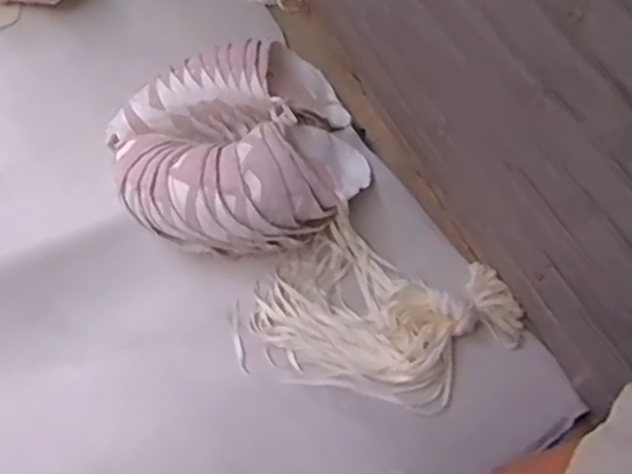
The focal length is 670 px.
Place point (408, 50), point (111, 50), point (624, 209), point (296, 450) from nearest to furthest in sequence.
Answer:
point (624, 209) < point (296, 450) < point (408, 50) < point (111, 50)

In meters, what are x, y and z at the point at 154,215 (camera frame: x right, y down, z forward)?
(-0.231, -0.031, 0.933)

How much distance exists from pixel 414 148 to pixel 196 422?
21.65 inches

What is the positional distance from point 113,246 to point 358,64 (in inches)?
20.60

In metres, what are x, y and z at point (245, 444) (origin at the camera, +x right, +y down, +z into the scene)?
(-0.097, 0.284, 0.901)

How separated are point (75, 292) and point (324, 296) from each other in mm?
376

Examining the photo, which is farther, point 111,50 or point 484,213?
point 111,50

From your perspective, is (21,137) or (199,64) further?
(21,137)

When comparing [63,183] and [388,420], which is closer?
[388,420]

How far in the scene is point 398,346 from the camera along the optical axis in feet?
3.093

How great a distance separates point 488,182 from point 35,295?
2.198 feet

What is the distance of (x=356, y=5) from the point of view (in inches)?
42.58

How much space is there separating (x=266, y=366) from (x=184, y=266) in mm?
201

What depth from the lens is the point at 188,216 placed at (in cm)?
90.1

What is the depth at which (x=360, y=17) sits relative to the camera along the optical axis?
1082 mm

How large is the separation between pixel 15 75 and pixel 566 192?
100.3cm

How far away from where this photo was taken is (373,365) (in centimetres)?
93.4

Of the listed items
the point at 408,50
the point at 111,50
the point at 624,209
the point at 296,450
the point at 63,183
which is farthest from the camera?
the point at 111,50

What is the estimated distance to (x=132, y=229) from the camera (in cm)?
101.5

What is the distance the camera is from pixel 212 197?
2.904 ft

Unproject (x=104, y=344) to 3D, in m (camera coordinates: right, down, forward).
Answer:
(-0.312, 0.159, 0.957)

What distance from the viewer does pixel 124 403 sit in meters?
0.920

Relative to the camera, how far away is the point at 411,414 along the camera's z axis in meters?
0.910
